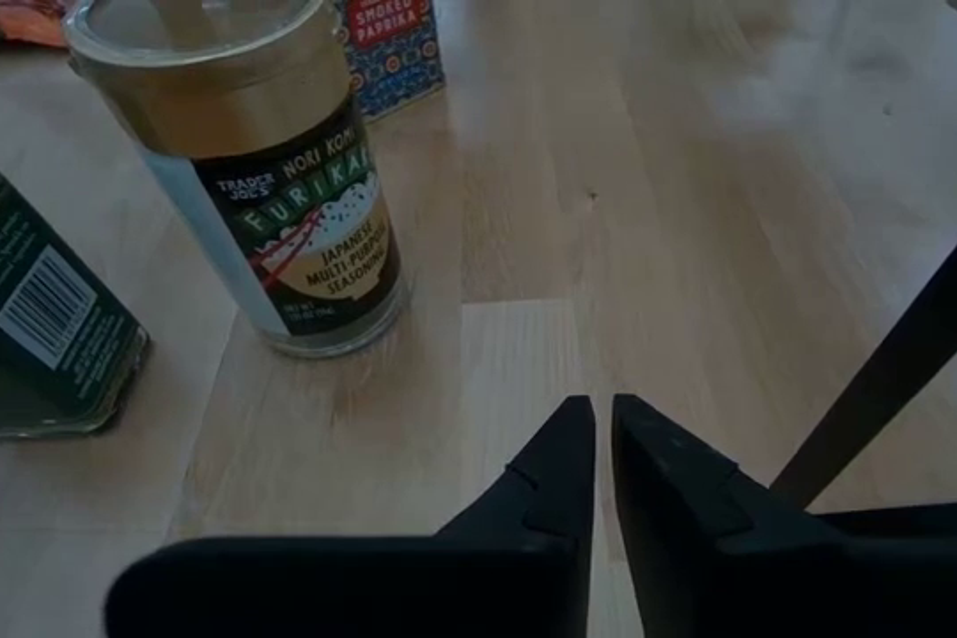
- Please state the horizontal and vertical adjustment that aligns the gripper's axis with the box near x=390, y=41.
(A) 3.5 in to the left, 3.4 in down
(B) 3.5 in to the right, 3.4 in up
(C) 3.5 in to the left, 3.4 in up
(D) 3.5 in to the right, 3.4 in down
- (C) 3.5 in to the left, 3.4 in up
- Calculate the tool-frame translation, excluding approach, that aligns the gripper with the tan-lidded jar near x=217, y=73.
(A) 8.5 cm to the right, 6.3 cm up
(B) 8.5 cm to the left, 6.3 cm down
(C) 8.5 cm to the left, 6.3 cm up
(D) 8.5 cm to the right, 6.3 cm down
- (C) 8.5 cm to the left, 6.3 cm up
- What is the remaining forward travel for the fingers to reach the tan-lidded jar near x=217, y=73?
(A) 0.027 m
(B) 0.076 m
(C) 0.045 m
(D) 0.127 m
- (C) 0.045 m
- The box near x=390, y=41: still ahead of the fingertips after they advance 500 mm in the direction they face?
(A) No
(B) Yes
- (A) No
